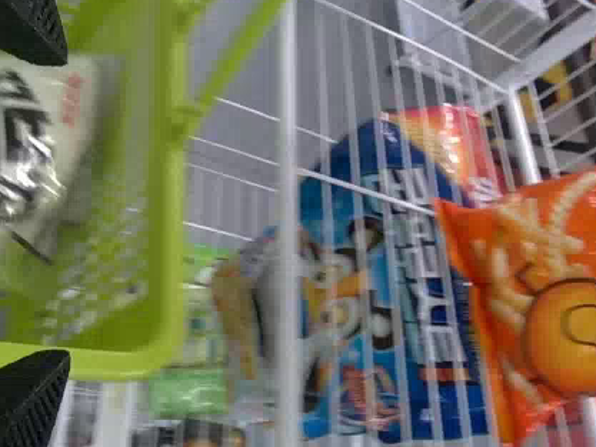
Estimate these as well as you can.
Q: Tell which is farther away: the surface at 428,166 or the surface at 539,422.
A: The surface at 428,166.
Q: Tell which is farther away: the surface at 418,147 or the surface at 555,210.
A: The surface at 418,147.
Q: Tell which is farther away: the surface at 449,359 or the surface at 290,284.
A: The surface at 449,359.
